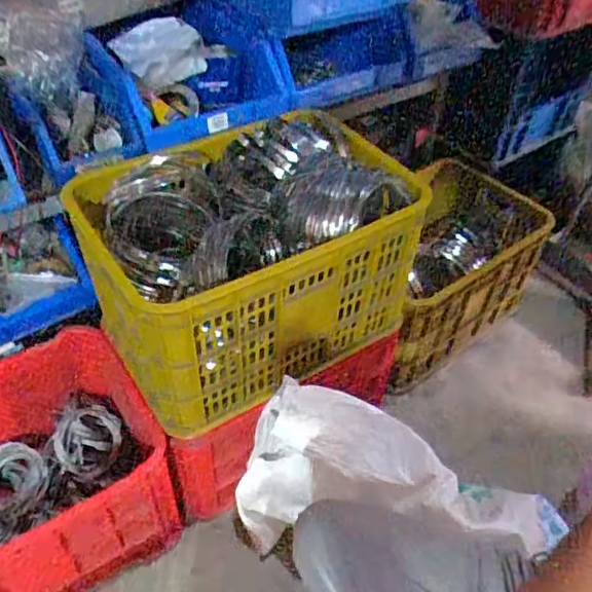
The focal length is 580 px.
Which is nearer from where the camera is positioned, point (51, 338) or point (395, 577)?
point (395, 577)

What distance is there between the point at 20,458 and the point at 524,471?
3.582 ft

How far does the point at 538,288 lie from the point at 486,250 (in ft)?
0.593

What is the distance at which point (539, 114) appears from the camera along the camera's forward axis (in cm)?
148.4

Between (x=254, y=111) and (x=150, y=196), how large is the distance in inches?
16.59

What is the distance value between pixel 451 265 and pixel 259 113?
689 mm

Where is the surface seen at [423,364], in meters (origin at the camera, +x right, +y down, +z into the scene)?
(0.310, 0.166, 1.397)

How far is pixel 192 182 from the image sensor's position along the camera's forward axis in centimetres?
93.2

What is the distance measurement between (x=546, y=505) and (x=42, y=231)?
40.77 inches

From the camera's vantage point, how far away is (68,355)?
1181 millimetres

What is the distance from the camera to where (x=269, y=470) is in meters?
1.112

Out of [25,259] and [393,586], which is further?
[25,259]

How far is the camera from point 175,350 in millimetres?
841

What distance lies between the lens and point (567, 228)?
1.618m

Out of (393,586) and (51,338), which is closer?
(393,586)

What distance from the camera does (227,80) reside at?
1.128 metres

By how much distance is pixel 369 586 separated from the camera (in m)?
0.568

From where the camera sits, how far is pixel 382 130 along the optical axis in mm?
1423

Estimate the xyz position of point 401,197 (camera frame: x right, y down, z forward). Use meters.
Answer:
(0.172, -0.160, 0.940)

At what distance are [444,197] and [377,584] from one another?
3.891 feet

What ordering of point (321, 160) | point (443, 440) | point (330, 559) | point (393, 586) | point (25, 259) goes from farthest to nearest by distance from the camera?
point (443, 440)
point (25, 259)
point (321, 160)
point (330, 559)
point (393, 586)

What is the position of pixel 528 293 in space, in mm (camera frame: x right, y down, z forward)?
(651, -7, 1611)

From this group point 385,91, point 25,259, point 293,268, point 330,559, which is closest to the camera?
point 330,559
